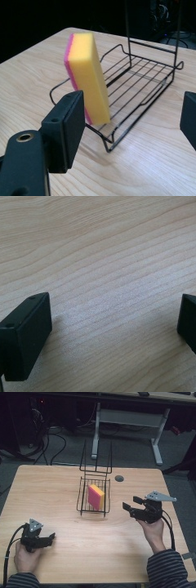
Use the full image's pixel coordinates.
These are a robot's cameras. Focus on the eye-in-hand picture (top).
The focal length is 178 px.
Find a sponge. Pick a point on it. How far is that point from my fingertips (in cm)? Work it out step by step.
Where the fingertips would meet: at (132, 108), depth ≈ 11.2 cm
Sponge: at (89, 78), depth ≈ 19.5 cm
Ahead = object depth − fingertip depth = 19.5 − 11.2 = 8.3 cm
Right of the fingertips ≈ -4.1 cm
Down from the fingertips ≈ -2.8 cm
Total distance = √(ahead² + right² + down²) = √(8.3² + (-4.1)² + (-2.8)²) = 9.7 cm
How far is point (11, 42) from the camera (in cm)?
75.9
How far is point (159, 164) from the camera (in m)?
0.235
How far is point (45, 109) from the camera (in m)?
0.347
